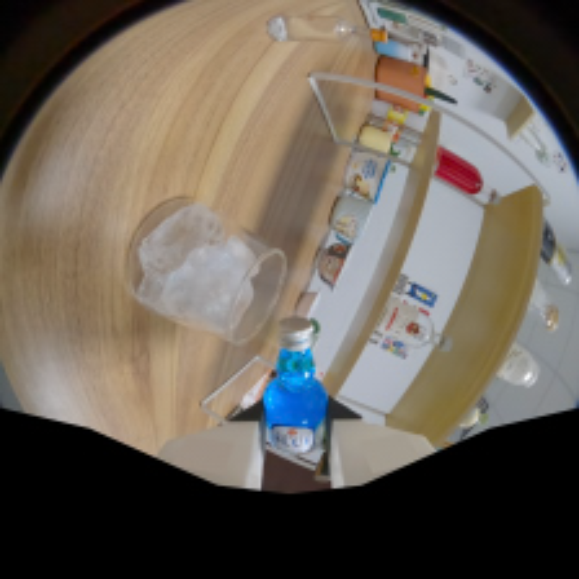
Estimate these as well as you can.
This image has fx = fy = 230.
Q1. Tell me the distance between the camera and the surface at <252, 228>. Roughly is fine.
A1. 24 cm

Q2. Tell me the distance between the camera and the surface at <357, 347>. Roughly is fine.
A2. 20 cm

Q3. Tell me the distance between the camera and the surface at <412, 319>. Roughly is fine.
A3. 20 cm

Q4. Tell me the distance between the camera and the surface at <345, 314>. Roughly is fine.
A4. 203 cm

